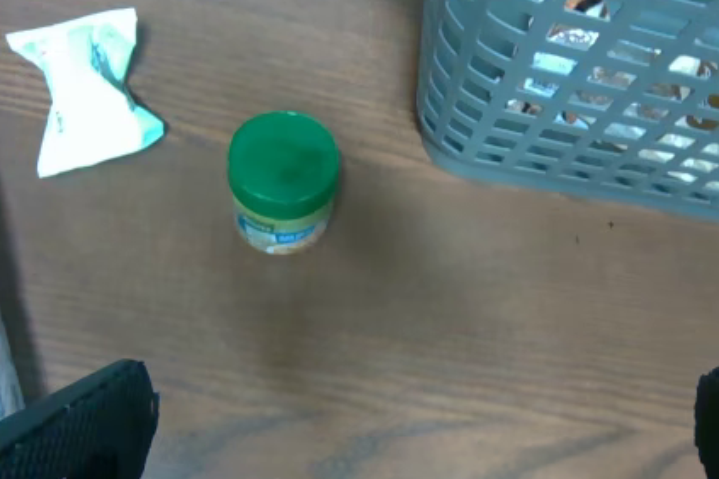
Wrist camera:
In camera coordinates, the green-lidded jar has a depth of 33.1 cm.
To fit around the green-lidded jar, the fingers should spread 6.1 cm.
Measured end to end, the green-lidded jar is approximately 9.4 cm.
